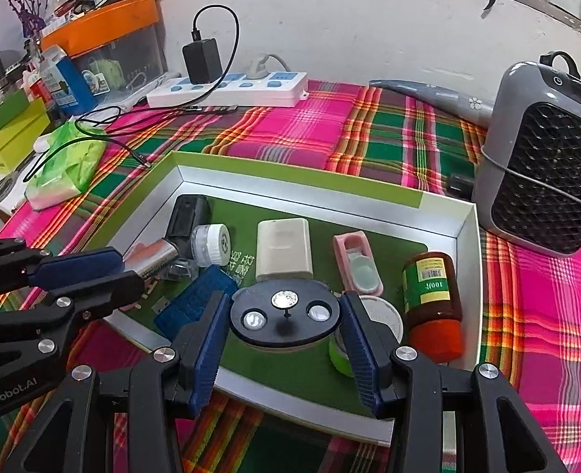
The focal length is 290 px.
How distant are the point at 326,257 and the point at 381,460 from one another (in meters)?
0.127

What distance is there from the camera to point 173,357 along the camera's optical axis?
0.075 meters

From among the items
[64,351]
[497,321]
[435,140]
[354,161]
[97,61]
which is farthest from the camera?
[97,61]

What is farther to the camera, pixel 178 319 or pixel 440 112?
pixel 440 112

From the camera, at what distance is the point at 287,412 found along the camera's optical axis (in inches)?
4.94

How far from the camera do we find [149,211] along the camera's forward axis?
0.713ft

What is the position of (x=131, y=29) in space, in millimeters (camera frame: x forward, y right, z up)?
(399, -315, 410)

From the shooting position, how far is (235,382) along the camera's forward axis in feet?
0.450

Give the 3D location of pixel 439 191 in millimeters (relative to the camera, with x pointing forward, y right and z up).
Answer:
(217, 125, 36)

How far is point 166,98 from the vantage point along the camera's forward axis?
0.377m

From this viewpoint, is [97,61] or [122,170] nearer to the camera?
[122,170]

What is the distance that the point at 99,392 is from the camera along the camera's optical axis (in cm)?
6.0

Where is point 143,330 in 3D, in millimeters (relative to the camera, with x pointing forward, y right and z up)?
(158, -92, -60)

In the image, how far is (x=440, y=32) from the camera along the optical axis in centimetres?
35.7

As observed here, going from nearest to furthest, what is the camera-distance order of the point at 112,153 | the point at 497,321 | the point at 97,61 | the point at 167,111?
the point at 497,321, the point at 112,153, the point at 167,111, the point at 97,61

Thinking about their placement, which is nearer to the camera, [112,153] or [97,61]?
[112,153]

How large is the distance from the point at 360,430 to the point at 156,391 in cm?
10.4

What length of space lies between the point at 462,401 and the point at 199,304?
5.35 inches

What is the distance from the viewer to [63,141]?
0.902ft

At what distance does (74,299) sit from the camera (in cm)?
10.3

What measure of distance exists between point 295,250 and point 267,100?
0.251 m

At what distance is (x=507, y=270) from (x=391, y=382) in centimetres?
15.4

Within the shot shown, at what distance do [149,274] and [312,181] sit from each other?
0.398 ft
